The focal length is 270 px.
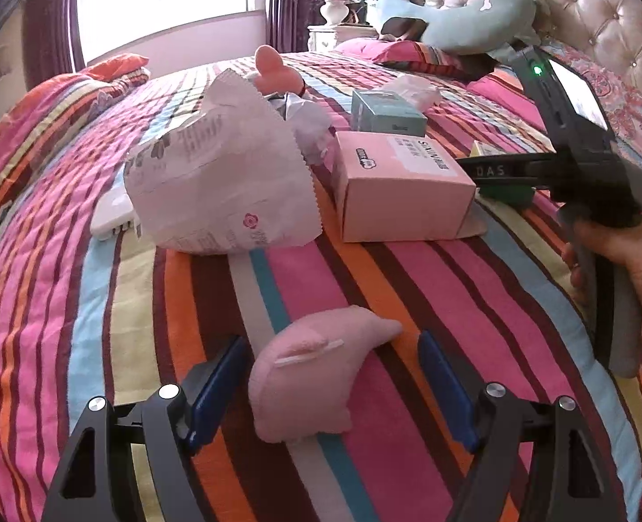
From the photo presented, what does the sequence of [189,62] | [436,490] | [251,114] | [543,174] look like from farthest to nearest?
1. [189,62]
2. [543,174]
3. [251,114]
4. [436,490]

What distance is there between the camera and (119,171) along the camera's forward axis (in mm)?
229

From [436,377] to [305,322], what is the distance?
0.053 meters

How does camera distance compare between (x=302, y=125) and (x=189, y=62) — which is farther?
(x=189, y=62)

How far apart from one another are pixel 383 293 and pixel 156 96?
700mm

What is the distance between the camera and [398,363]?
0.110 metres

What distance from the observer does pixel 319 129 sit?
5.85 inches

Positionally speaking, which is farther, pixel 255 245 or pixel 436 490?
pixel 255 245

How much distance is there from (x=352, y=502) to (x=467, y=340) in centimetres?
9.0

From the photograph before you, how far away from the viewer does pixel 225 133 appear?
0.106 m

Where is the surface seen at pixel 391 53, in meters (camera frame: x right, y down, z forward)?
(0.199, -0.616, 0.622)

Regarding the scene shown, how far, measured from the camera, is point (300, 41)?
1763 millimetres

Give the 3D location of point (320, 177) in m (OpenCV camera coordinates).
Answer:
(-0.001, -0.064, 0.204)

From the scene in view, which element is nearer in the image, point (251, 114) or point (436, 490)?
point (436, 490)

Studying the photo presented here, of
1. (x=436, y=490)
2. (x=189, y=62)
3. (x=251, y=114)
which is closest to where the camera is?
(x=436, y=490)

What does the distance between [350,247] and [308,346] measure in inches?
3.26

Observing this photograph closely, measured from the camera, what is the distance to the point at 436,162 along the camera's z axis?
0.469 feet

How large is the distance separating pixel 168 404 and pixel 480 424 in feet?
0.296

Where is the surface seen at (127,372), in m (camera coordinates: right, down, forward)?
(-0.095, 0.053, 0.101)

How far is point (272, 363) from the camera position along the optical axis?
0.267 ft

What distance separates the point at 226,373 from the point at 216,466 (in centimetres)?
4.1

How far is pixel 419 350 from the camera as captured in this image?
0.109 metres

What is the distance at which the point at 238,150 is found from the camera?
110mm
